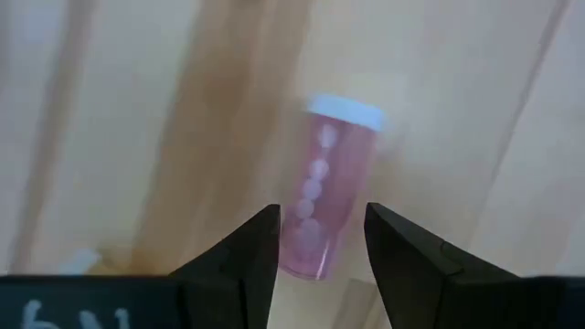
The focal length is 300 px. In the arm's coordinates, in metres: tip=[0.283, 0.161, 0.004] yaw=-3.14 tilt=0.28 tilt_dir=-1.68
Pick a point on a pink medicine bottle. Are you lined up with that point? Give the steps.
Pink medicine bottle: pixel (322, 186)
Spot straight below the gripper: (322, 210)
Gap right in the picture: about 0.000 m
Gap up in the picture: about 0.009 m
Picture right, in the arm's axes = (cos(yaw), sin(yaw)) = (cos(-3.14), sin(-3.14)) = (-1.000, -0.002)
Picture up, in the arm's axes = (-sin(yaw), cos(yaw)) = (0.002, -1.000)
Move = gap right * picture right + gap up * picture up = 0.000 * (-1.000, -0.002) + 0.009 * (0.002, -1.000) = (0.000, -0.009) m
Target = tip + move = (0.283, 0.161) + (0.000, -0.009) = (0.283, 0.152) m
Length of the move = sqrt(0.000^2 + (-0.009)^2) = 0.009 m
Lined up (within 0.02 m)? 0.009 < 0.02, so yes
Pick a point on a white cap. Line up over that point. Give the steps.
White cap: pixel (345, 111)
Spot straight below the gripper: (322, 210)
Gap right in the picture: about 0.009 m
Gap up in the picture: about 0.039 m
Picture right, in the arm's axes = (cos(yaw), sin(yaw)) = (cos(-3.14), sin(-3.14)) = (-1.000, -0.002)
Picture up, in the arm's axes = (-sin(yaw), cos(yaw)) = (0.002, -1.000)
Move = gap right * picture right + gap up * picture up = 0.009 * (-1.000, -0.002) + 0.039 * (0.002, -1.000) = (-0.009, -0.039) m
Target = tip + move = (0.283, 0.161) + (-0.009, -0.039) = (0.274, 0.122) m
Length of the move = sqrt((-0.009)^2 + (-0.039)^2) = 0.040 m
Lined up before the move (within 0.02 m)? 0.040 >= 0.02, so no
